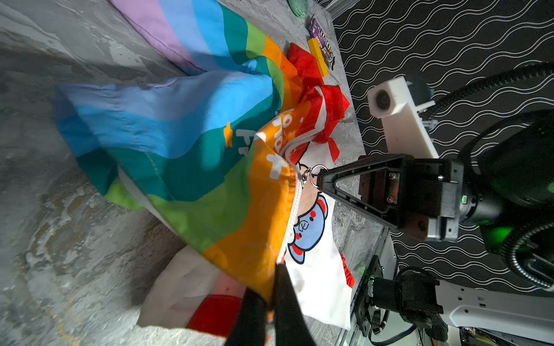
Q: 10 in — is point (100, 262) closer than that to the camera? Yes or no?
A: yes
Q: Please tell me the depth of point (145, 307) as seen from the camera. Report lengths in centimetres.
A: 14.8 cm
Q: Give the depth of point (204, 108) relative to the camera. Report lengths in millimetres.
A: 163 mm
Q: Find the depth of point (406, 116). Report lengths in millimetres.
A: 190 mm
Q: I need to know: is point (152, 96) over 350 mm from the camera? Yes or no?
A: no
